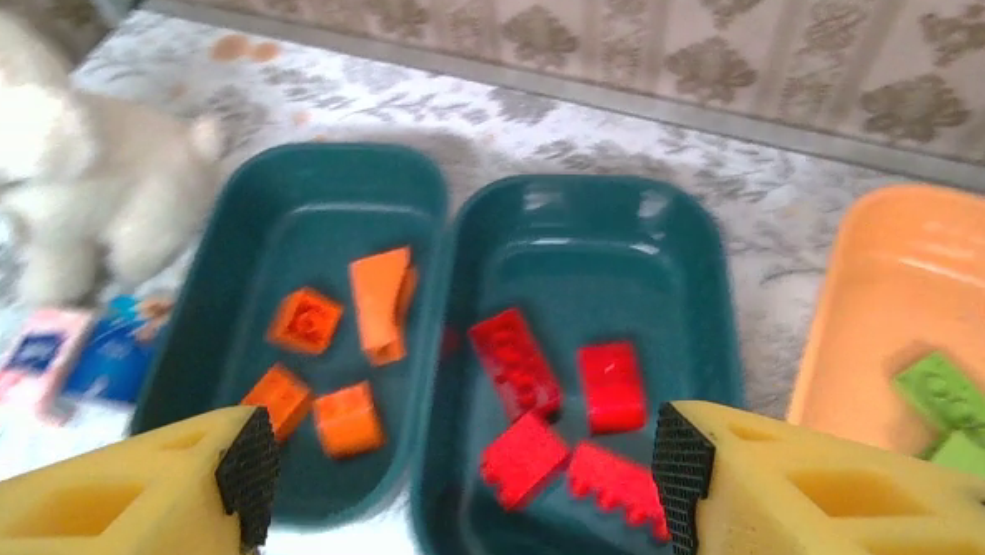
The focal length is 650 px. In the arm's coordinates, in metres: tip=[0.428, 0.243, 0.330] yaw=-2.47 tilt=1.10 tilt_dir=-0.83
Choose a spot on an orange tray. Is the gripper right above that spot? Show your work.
Orange tray: pixel (869, 288)
Where the gripper would land: below the picture
Offset right in the picture ≈ 0.220 m
Offset up in the picture ≈ 0.165 m
Picture right, in the arm's axes = (cos(yaw), sin(yaw)) = (cos(-2.47), sin(-2.47)) = (-0.783, -0.622)
Picture up, in the arm's axes = (-sin(yaw), cos(yaw)) = (0.622, -0.783)
Move = offset right × picture right + offset up × picture up = 0.220 × (-0.783, -0.622) + 0.165 × (0.622, -0.783) = (-0.070, -0.266) m
Goal = tip + move = (0.428, 0.243) + (-0.070, -0.266) = (0.358, -0.023) m
Distance to move = √((-0.070)² + (-0.266)²) = 0.275 m
Lined up (within 0.02 m)? 0.275 ≥ 0.02, so no
